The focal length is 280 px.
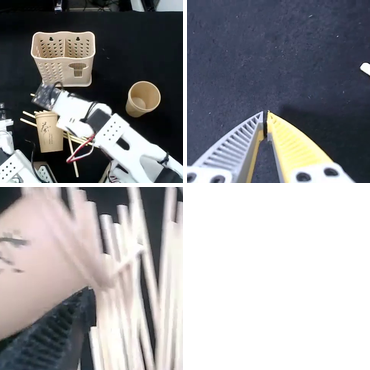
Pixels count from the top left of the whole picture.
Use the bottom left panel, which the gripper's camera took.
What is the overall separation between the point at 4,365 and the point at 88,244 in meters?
0.133

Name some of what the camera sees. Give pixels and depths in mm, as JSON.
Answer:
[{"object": "wooden chopsticks", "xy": [120, 234], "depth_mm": 213}]

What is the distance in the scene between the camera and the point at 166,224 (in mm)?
214

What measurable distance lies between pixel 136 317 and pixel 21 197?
0.124 m

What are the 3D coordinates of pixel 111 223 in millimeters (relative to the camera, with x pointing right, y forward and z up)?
(16, 213, 42)

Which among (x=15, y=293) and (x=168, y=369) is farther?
(x=168, y=369)

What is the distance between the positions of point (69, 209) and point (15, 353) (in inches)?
5.48

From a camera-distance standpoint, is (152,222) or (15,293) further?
(152,222)

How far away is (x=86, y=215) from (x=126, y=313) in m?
0.080

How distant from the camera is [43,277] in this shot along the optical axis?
0.148 metres

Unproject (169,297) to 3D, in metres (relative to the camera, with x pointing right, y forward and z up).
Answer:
(0.060, 0.214, -0.015)

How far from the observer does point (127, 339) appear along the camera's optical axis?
0.703ft

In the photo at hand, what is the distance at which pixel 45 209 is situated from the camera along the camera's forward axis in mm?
143

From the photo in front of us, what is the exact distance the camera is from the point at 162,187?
21.7cm

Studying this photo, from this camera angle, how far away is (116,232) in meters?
0.213

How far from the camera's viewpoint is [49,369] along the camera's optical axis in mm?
89

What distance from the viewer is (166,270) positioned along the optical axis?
8.40 inches

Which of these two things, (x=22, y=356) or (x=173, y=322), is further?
(x=173, y=322)
